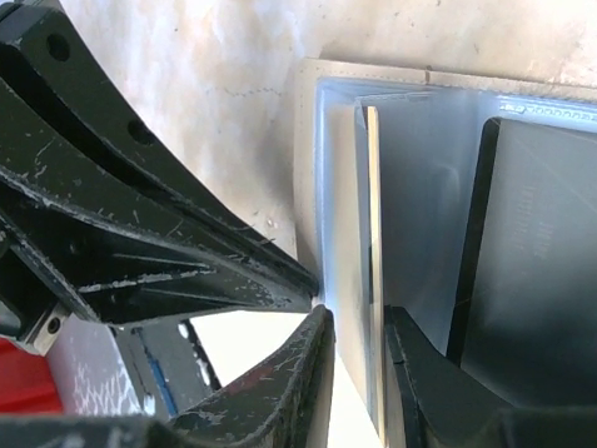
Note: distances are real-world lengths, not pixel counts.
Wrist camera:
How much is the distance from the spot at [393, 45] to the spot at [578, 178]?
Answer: about 7.1 cm
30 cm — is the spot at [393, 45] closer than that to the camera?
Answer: yes
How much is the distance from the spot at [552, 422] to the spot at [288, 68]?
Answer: about 19.1 cm
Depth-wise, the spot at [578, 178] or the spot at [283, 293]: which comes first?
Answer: the spot at [578, 178]
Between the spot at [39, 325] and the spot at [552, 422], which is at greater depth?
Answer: the spot at [39, 325]
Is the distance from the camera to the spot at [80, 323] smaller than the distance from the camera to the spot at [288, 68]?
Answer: no
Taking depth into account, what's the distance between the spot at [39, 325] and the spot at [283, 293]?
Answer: about 8.4 cm
